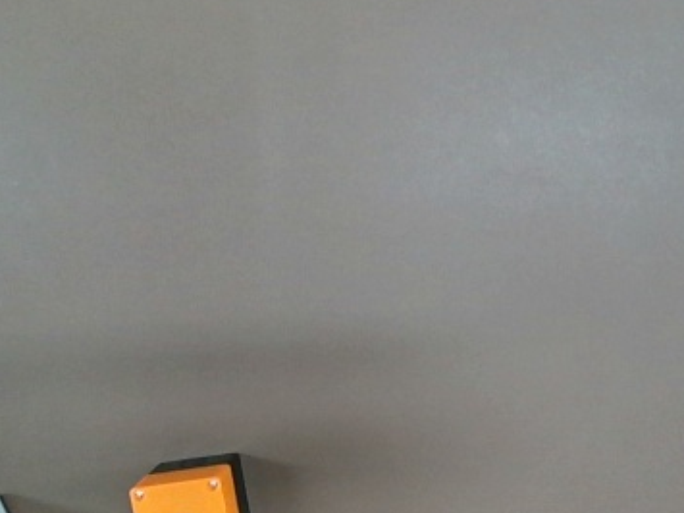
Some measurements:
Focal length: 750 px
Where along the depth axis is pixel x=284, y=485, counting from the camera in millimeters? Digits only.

632

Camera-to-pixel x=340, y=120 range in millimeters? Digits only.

611

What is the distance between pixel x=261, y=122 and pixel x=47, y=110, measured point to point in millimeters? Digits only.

172

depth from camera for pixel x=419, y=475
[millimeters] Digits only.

620

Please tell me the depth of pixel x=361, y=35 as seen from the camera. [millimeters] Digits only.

606

